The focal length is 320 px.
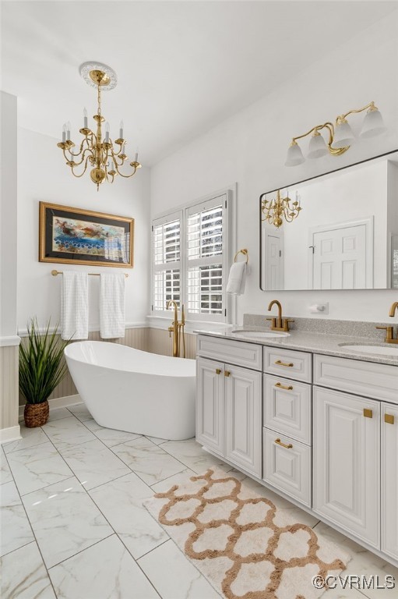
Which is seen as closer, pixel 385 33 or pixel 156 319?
pixel 385 33

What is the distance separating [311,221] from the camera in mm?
2209

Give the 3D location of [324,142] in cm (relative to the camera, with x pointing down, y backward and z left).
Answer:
(-102, -207, -81)

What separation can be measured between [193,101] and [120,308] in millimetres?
2174

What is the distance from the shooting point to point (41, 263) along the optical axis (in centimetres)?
321

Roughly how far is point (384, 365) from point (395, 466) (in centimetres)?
40

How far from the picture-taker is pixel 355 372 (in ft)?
4.67

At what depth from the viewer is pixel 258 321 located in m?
2.56

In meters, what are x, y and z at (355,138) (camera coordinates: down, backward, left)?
(-0.99, -1.96, -0.96)

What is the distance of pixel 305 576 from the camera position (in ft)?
4.36

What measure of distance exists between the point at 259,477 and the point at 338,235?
1564 mm

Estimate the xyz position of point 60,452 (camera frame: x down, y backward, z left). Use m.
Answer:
(1.13, -2.35, 1.02)

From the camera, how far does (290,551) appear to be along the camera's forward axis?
1452 mm

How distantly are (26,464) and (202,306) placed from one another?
6.22 ft

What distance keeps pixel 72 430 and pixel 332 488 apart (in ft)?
6.93

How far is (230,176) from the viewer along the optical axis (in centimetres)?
287

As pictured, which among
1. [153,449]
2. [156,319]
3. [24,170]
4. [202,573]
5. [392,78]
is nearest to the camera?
[202,573]

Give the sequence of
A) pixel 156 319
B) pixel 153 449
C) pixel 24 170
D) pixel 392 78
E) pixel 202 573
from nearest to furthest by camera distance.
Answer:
1. pixel 202 573
2. pixel 392 78
3. pixel 153 449
4. pixel 24 170
5. pixel 156 319

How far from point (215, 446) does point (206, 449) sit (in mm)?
162

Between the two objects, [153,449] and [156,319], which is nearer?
[153,449]

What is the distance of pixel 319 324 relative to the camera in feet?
7.03

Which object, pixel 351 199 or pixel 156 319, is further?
pixel 156 319

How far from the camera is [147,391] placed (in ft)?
8.20
